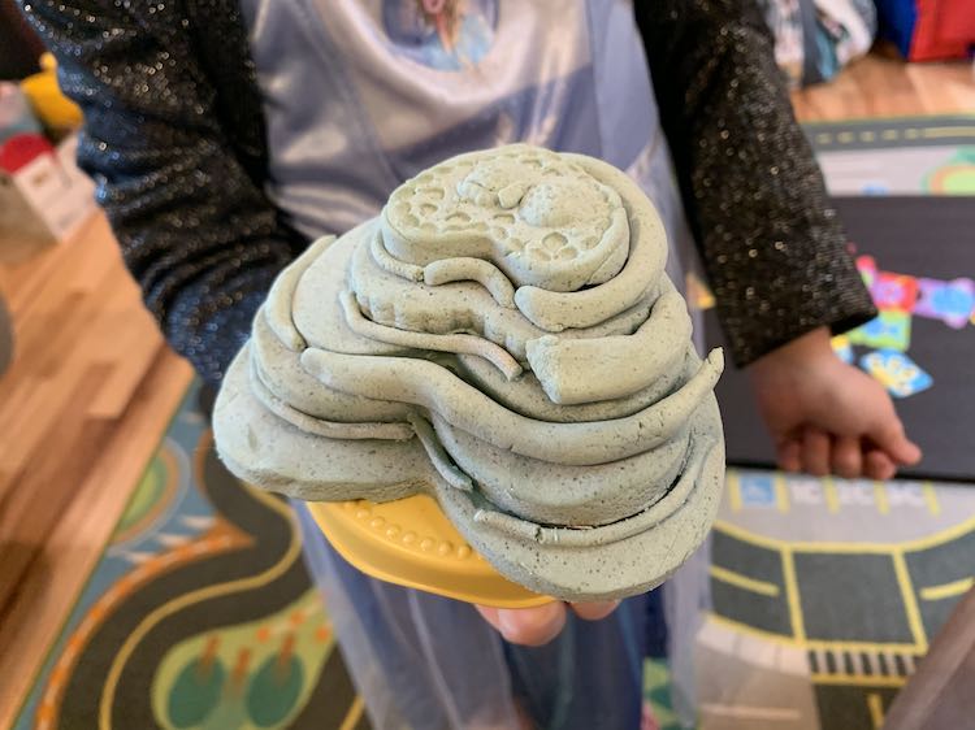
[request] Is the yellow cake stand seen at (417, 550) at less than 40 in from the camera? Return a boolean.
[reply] True
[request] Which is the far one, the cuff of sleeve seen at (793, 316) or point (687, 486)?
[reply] The cuff of sleeve seen at (793, 316) is further away.
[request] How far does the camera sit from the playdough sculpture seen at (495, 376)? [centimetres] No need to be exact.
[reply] Maybe 41 cm.
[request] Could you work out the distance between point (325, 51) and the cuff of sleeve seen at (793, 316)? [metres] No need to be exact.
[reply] Around 0.24 m, point to point.
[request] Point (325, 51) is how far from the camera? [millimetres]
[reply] 550 mm, roughly.
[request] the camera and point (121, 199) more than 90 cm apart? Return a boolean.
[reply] False
